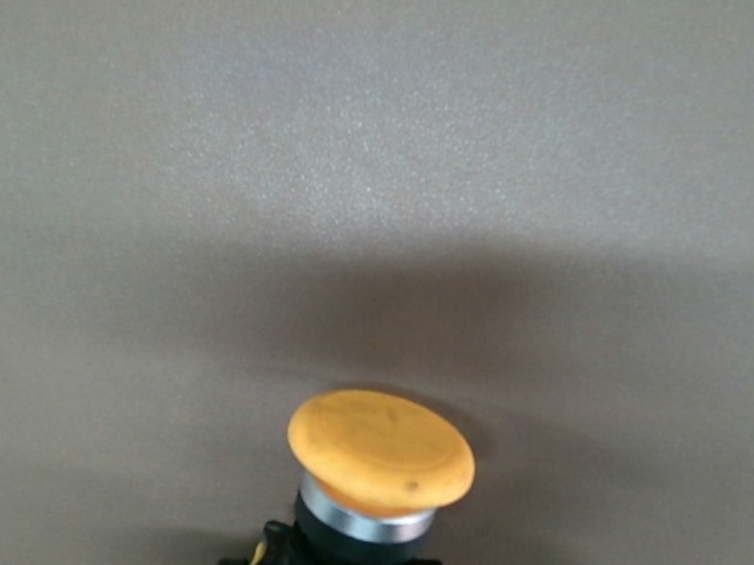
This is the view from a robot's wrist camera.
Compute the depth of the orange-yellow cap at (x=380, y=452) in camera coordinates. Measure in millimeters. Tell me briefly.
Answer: I'd say 133 mm.
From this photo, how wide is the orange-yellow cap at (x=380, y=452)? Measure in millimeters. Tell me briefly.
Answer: I'd put it at 38 mm.
